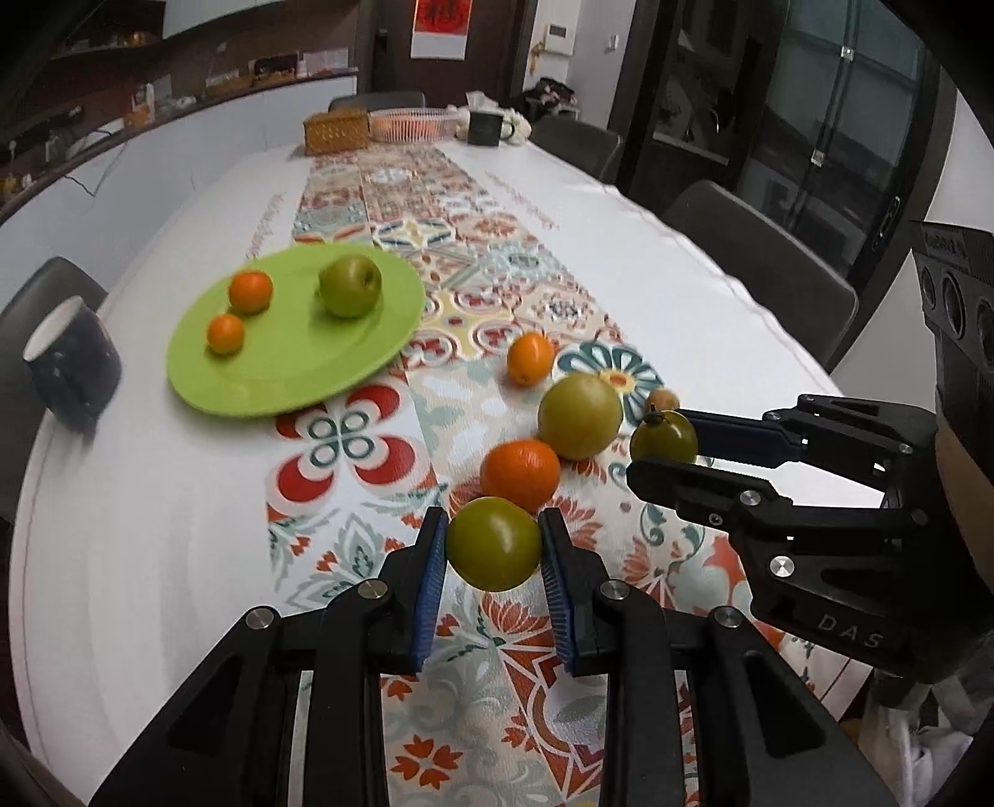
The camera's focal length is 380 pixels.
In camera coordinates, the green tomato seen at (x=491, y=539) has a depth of 4 in.
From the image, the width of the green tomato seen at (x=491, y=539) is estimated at 1 in.
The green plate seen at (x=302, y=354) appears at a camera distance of 10 in.
